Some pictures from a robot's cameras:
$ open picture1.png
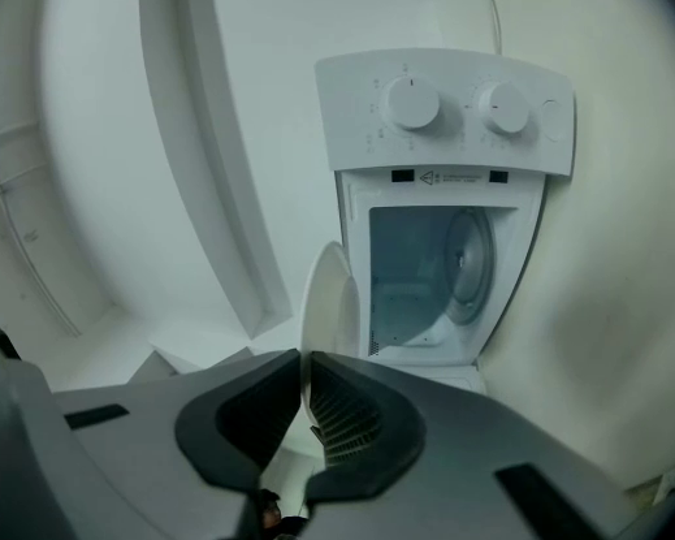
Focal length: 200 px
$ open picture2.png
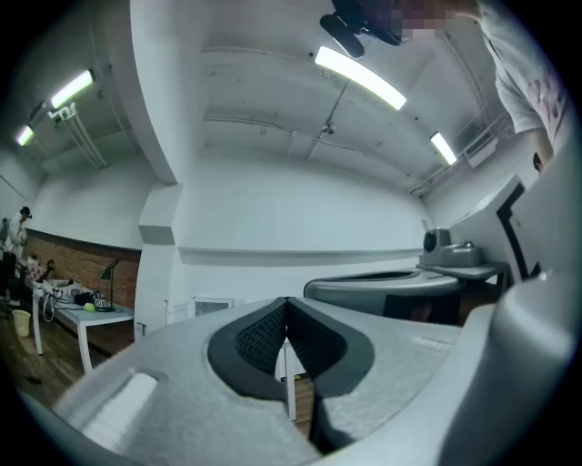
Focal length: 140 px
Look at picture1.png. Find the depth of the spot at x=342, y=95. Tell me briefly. Close to 12.0 cm.
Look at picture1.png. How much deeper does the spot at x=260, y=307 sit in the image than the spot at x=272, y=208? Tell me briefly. 27.6 cm more distance.
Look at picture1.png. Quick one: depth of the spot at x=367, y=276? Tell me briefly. Somewhere near 25.6 cm.
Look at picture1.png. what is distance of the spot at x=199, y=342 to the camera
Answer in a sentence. The camera is 76.4 cm from the spot at x=199, y=342.
